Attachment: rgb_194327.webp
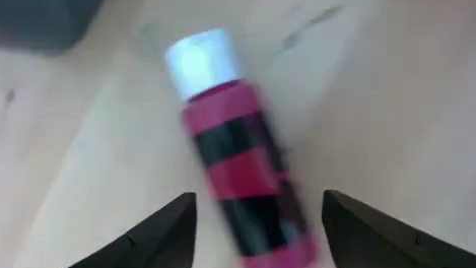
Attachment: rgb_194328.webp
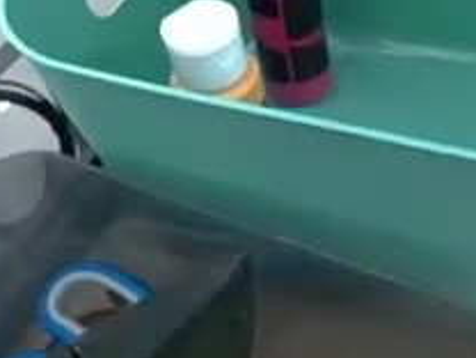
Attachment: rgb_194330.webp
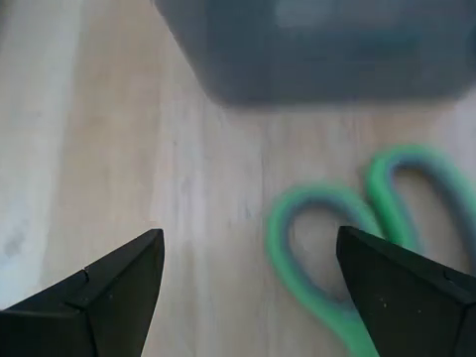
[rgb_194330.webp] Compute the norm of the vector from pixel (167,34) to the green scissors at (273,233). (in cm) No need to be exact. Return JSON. {"result_cm": 11}
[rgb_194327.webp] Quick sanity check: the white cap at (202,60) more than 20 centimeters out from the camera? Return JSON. {"result": false}
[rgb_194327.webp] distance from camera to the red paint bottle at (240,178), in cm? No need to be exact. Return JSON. {"result_cm": 13}
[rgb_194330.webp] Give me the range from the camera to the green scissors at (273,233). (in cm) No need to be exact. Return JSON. {"result_cm": 13}
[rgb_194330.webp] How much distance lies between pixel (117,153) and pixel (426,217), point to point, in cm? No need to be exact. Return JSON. {"result_cm": 13}
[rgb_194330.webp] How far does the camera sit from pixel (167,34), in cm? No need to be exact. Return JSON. {"result_cm": 16}
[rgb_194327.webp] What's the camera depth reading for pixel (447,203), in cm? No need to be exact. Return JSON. {"result_cm": 15}
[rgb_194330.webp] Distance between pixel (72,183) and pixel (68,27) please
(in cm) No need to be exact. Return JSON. {"result_cm": 9}
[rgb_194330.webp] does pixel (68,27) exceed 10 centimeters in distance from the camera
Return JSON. {"result": true}
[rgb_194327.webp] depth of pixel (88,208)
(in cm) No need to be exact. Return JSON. {"result_cm": 16}
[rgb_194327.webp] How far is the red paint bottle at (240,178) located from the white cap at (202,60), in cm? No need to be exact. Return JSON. {"result_cm": 5}
